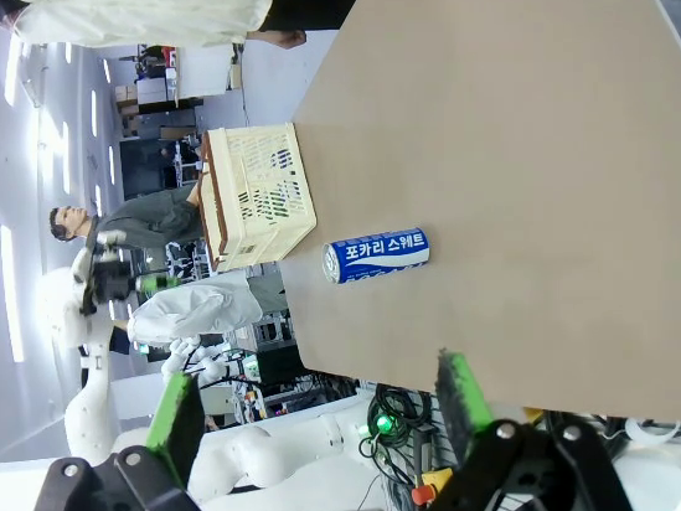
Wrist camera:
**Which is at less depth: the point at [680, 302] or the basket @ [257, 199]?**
the point at [680, 302]

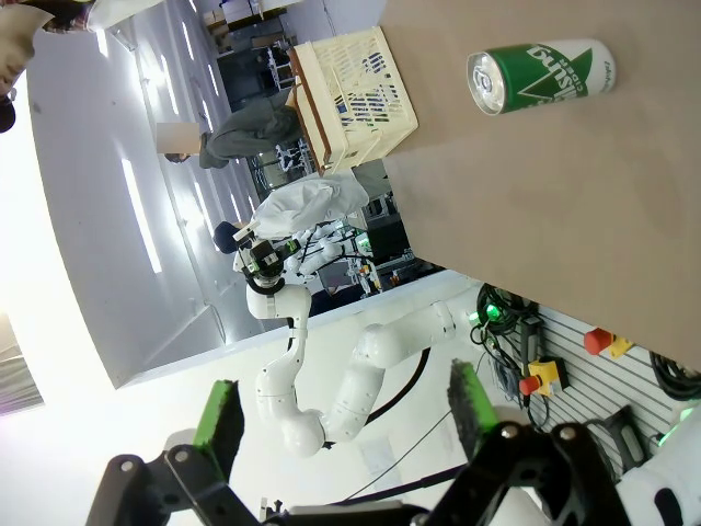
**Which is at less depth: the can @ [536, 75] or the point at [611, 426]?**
the can @ [536, 75]

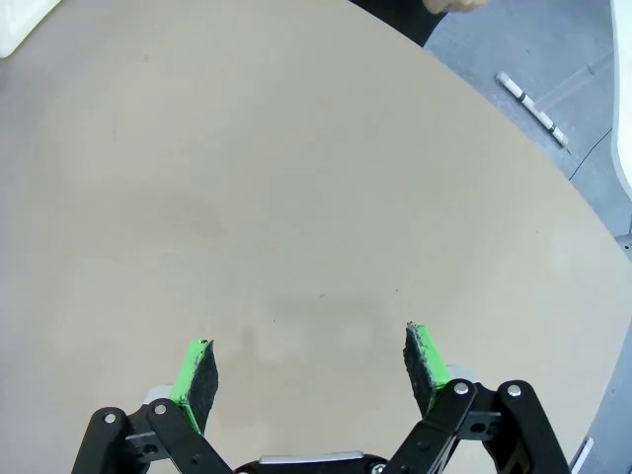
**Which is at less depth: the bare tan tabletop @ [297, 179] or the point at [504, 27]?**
the bare tan tabletop @ [297, 179]

